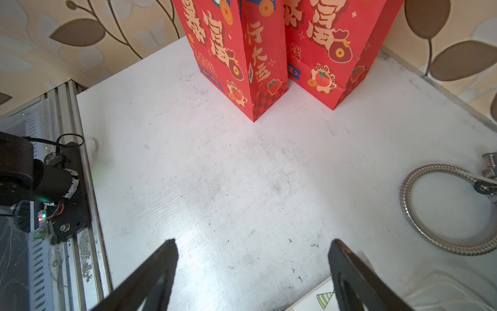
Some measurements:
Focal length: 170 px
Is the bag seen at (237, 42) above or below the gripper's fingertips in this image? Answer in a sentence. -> The bag seen at (237, 42) appears above the gripper's fingertips in the image.
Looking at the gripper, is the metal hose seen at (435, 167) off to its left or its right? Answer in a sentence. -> To grasp the metal hose seen at (435, 167), the jaws have to slide right.
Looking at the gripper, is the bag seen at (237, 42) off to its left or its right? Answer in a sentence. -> To grasp the bag seen at (237, 42), the jaws have to slide left.
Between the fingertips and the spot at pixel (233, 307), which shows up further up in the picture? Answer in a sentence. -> In the picture, the fingertips appear further up.
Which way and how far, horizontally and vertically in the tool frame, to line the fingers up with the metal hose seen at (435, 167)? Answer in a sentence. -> The in-plane displacement from the gripper axis to the metal hose seen at (435, 167) amounts to 0.300 meters right and 0.062 meters down.
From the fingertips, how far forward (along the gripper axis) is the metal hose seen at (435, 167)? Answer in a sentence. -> Counting only the direction the gripper points, the metal hose seen at (435, 167) is ahead of the jaw tips by 0.186 meters.
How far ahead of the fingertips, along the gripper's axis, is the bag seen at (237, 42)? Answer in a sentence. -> The remaining forward travel before the fingers are even with the bag seen at (237, 42) is 0.218 meters.
